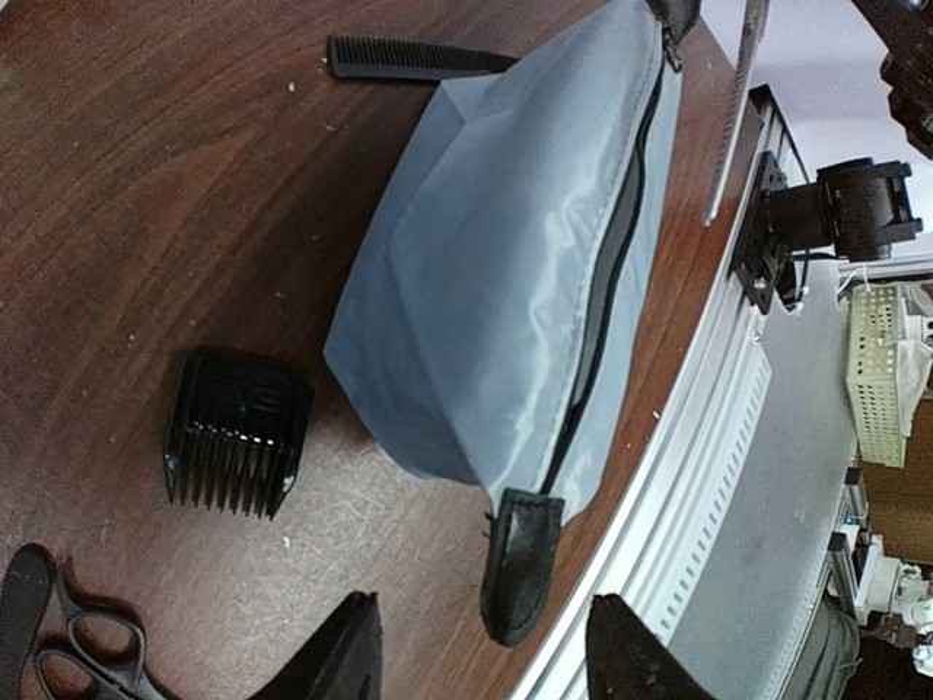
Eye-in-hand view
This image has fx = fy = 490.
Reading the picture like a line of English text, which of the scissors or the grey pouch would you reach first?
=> The scissors
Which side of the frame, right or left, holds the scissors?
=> Left
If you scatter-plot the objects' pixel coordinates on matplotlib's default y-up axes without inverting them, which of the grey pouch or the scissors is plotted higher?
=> The scissors
